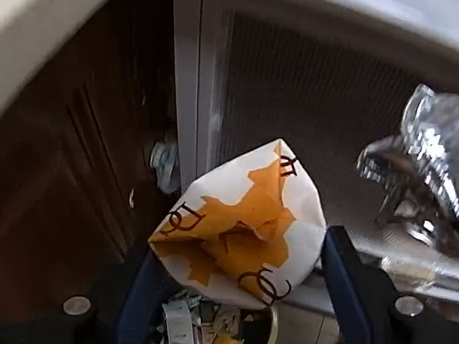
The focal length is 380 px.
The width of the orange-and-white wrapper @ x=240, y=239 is 5.1 cm.
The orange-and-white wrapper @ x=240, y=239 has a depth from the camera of 10.7 cm.
